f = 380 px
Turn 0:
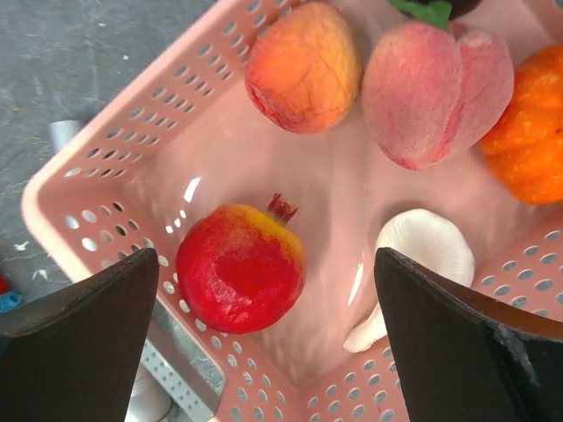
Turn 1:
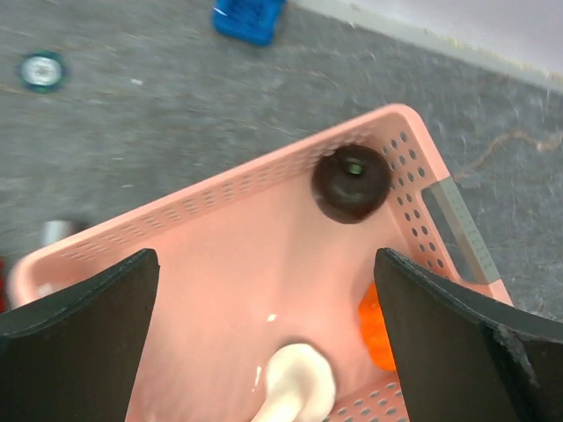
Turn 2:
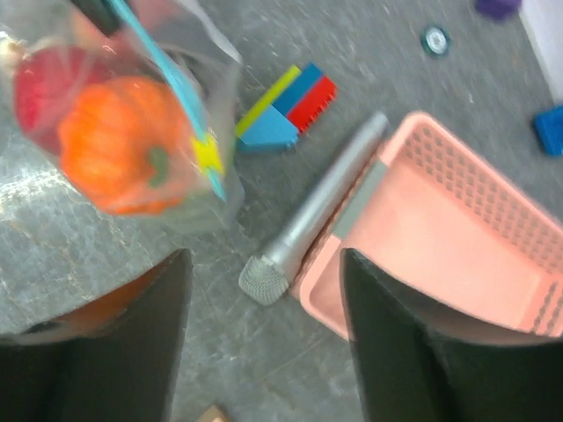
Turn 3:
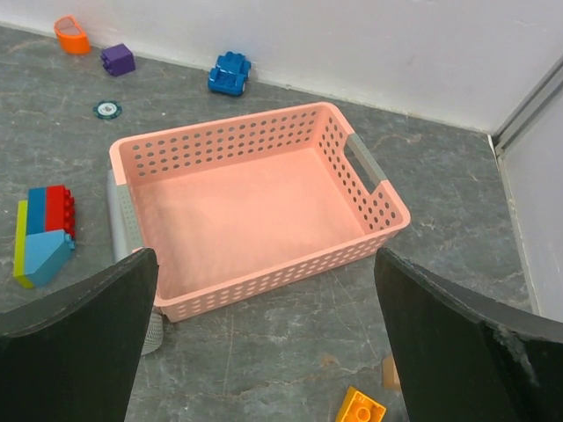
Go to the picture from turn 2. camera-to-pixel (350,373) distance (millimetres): 399
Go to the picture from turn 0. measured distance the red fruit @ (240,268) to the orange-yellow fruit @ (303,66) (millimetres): 104
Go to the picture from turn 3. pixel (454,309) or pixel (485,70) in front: pixel (454,309)
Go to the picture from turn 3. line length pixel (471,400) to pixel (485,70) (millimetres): 653
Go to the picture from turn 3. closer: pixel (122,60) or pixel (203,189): pixel (203,189)
